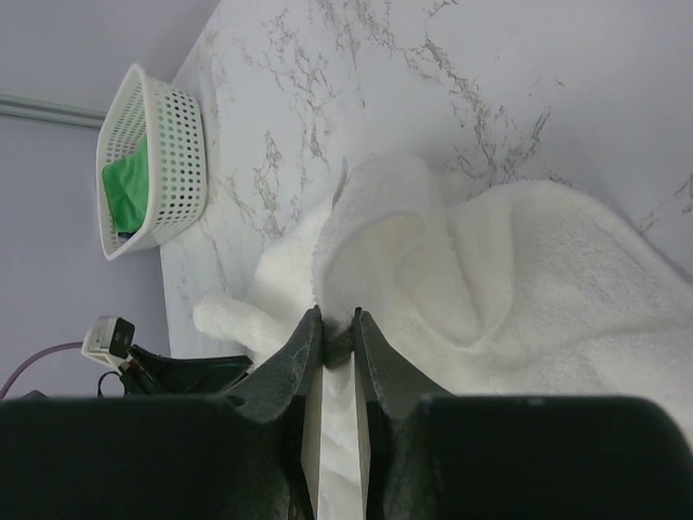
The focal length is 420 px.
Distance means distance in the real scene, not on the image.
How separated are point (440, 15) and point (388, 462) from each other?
1.029 ft

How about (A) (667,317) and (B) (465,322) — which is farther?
(B) (465,322)

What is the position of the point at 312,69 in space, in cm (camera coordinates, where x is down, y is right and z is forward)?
(-18.4, -3.1, 40.6)

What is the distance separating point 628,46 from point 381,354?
210 millimetres

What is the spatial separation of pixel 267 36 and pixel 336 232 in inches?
15.99

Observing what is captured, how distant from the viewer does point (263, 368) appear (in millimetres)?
94

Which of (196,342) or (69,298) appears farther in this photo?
(69,298)

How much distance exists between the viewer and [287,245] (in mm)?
387

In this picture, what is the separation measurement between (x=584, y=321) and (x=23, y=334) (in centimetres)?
81.6

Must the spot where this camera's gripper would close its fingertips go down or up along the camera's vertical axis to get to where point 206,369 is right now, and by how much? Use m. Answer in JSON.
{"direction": "down", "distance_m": 0.091}

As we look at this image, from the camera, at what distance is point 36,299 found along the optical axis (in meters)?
0.71

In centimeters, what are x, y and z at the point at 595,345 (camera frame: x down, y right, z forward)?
(4.4, 13.1, 21.9)

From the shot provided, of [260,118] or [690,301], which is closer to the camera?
[690,301]

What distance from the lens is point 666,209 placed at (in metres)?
0.20

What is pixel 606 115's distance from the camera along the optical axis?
0.701ft

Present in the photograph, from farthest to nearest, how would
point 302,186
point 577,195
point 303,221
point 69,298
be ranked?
point 69,298 → point 302,186 → point 303,221 → point 577,195

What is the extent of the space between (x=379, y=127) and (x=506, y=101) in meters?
0.11

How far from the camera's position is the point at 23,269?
712 mm

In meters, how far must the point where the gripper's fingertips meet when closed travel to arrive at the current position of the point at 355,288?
0.01

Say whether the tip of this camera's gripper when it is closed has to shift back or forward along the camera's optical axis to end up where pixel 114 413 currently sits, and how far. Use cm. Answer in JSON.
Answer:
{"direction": "back", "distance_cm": 11.6}

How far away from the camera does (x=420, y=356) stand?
0.28 metres

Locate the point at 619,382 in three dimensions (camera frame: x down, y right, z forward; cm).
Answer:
(6.1, 13.8, 20.9)

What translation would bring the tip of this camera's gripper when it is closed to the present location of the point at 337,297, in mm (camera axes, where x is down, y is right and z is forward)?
(-8, -1, -3)

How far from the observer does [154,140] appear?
533 mm

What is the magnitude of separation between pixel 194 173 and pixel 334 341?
1.686ft

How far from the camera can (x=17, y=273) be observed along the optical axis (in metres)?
0.71

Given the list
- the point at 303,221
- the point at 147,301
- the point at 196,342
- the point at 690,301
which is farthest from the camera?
the point at 147,301
